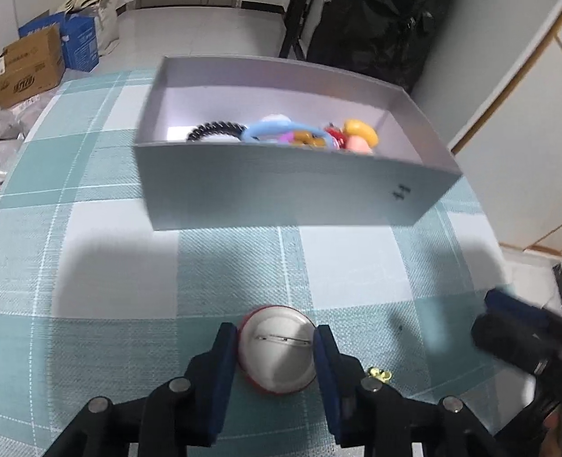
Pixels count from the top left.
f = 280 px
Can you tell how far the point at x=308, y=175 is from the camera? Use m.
roughly 0.128 m
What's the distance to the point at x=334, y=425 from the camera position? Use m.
roughly 0.065 m
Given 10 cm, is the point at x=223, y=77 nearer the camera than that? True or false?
false
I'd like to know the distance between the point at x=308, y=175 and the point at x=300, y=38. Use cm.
roughly 152.0 cm
